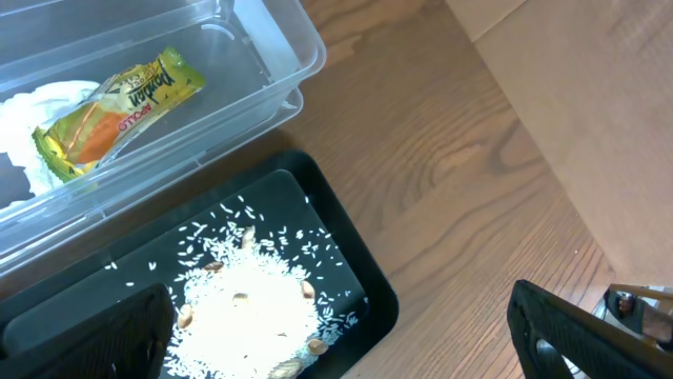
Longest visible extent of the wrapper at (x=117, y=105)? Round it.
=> 13 cm
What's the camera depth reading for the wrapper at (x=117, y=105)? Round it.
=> 26 cm
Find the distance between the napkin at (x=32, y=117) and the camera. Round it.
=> 24 cm
